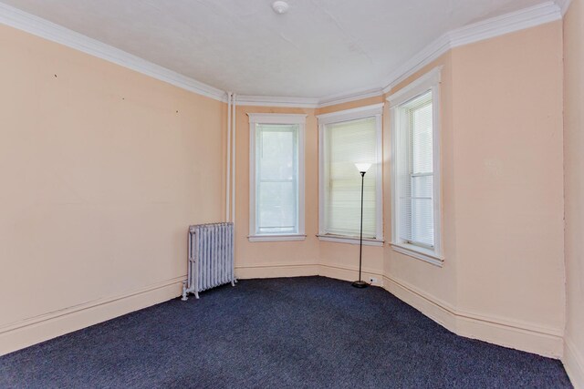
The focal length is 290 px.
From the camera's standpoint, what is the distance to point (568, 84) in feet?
7.13

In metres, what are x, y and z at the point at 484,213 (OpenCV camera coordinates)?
(1.66, 0.17, 2.54)

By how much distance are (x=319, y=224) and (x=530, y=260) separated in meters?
2.60

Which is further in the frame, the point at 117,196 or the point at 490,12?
the point at 117,196

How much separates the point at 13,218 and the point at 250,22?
8.26 feet

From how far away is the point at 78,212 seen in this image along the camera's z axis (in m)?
2.75

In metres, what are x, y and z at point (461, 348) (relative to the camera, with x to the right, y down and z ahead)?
(1.37, 1.25, 2.39)

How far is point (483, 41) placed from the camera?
2566 mm

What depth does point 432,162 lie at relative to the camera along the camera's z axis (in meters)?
3.10

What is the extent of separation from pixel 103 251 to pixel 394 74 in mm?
3746

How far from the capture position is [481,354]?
2.30m

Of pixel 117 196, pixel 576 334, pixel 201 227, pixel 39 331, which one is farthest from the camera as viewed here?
pixel 201 227

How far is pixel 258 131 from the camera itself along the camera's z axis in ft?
14.7

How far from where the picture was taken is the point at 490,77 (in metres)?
2.54

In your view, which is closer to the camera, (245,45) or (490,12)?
(490,12)

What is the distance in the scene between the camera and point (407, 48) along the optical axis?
296 cm

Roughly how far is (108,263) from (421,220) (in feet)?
11.0

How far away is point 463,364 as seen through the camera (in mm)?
2166

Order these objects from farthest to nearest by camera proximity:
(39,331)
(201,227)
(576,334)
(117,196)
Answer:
(201,227) > (117,196) > (39,331) > (576,334)

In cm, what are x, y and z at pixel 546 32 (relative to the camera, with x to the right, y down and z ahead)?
(201, -128, 233)

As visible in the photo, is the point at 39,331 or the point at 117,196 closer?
the point at 39,331

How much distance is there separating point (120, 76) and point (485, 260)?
395cm

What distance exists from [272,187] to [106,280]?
7.88 ft
